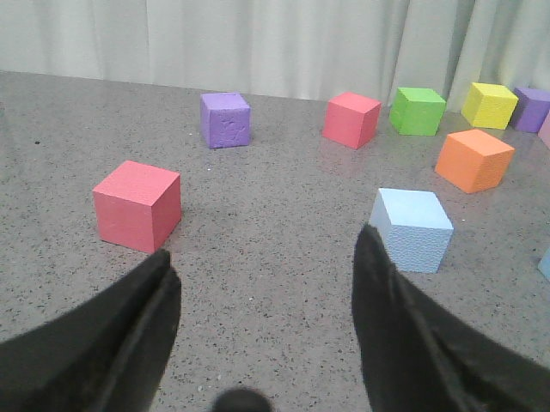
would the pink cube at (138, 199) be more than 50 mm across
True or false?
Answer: True.
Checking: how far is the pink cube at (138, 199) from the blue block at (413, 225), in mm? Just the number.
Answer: 256
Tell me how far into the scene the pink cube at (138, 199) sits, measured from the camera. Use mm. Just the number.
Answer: 387
